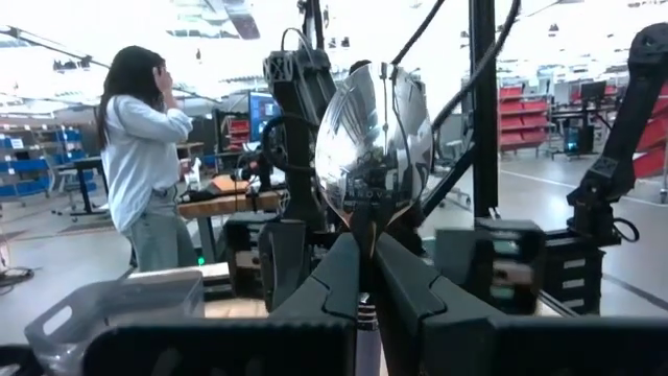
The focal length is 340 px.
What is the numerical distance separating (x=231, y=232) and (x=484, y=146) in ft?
1.740

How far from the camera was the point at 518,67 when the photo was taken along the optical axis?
5.137 metres

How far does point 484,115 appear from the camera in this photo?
23.70 inches

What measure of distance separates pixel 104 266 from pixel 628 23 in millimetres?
7275

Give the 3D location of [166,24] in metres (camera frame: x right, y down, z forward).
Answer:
(-2.276, -2.228, 4.492)

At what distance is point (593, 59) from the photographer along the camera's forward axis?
4986mm

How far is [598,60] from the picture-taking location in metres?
4.981

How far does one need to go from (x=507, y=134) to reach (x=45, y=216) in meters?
7.271

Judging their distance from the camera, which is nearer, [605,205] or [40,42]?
[605,205]

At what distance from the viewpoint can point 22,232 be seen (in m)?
4.494

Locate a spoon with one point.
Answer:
[373,130]

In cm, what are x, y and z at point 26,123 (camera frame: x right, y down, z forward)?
(-427.2, -92.5, 461.8)

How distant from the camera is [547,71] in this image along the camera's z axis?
5.097 meters

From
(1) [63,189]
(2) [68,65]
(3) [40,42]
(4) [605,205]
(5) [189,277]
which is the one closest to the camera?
(5) [189,277]

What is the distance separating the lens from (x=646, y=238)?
8.844ft

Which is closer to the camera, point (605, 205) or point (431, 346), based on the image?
point (431, 346)

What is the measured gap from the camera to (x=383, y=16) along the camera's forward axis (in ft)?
14.490

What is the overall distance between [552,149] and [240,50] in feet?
16.142
